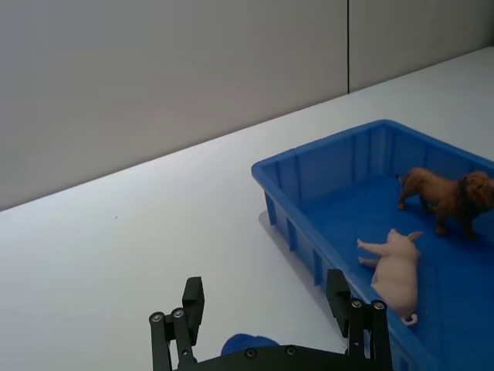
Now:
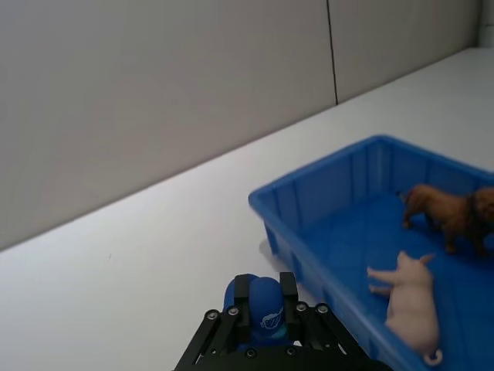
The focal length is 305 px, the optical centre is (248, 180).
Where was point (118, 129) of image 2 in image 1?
[132, 98]
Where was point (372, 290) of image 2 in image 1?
[361, 261]
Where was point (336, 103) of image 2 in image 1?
[348, 91]
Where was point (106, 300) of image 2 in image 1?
[111, 253]
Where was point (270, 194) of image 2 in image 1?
[272, 166]
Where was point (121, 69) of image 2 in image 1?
[139, 39]
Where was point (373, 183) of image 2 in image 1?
[373, 166]
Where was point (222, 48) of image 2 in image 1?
[239, 26]
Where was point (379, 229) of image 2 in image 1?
[374, 208]
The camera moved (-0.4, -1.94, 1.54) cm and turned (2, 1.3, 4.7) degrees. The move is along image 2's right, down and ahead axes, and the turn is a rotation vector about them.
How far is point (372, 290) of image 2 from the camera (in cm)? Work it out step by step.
Match in image 1: (361, 261)
Lens distortion: small
With the camera's turn undone = (361, 261) rotated by (-2, -1.3, -4.7) degrees = (361, 262)
Parallax in y = 262 − 290 = -28 px
Pixels from centre = 262 − 180 = 82 px
Depth = (focal length × move down − pixels from centre × move ahead) / parallax = (305 × (-1.94) − 82 × 1.54) / (-28) = (-591.7 − 126.28) / (-28) = -717.98 / (-28) = 25.6 cm
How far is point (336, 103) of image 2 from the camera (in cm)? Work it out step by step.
Match in image 1: (348, 91)
Lens distortion: small
With the camera's turn undone = (348, 91) rotated by (-2, -1.3, -4.7) degrees = (332, 96)
Parallax in y = 96 − 103 = -7 px, too small to triangulate
Depth ≈ 64.3 cm
